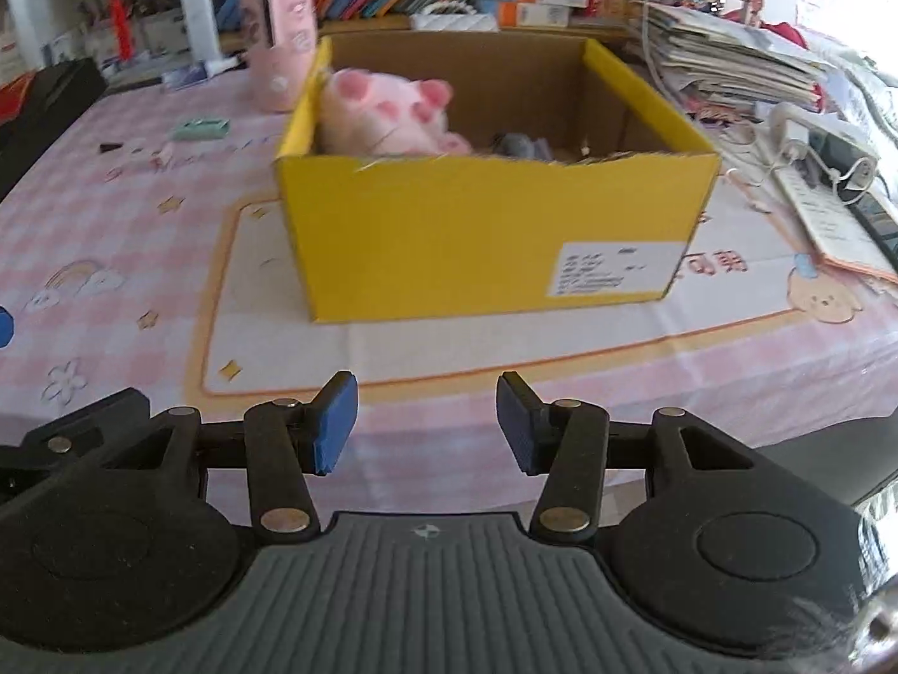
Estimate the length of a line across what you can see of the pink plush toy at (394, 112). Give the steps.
True span: about 7.8 cm
Edge pixels: (320, 112), (444, 112)
Apparent span = 444 - 320 = 124 px
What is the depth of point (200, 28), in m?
0.606
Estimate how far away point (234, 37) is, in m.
0.661
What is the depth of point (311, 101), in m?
0.279
